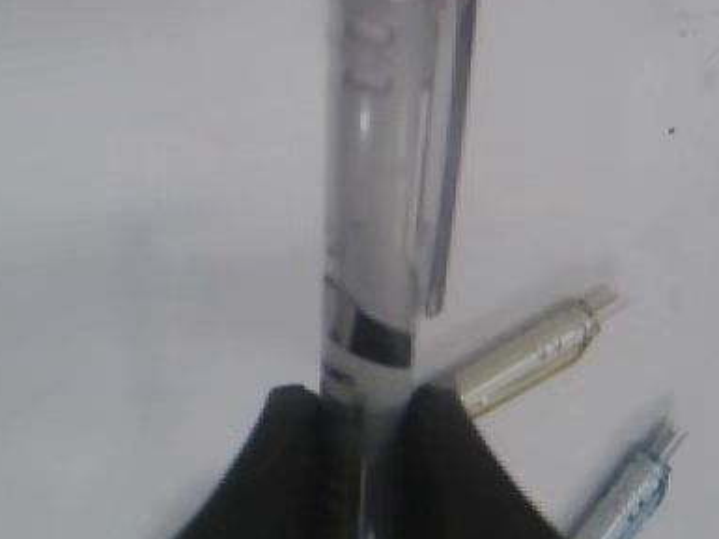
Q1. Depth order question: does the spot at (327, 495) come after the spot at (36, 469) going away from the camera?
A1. No.

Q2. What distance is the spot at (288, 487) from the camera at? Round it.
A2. Approximately 9cm.

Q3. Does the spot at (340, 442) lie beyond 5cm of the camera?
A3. Yes.

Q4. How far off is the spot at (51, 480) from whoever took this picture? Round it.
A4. Approximately 24cm.

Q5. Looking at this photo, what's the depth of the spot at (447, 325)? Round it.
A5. Approximately 25cm.

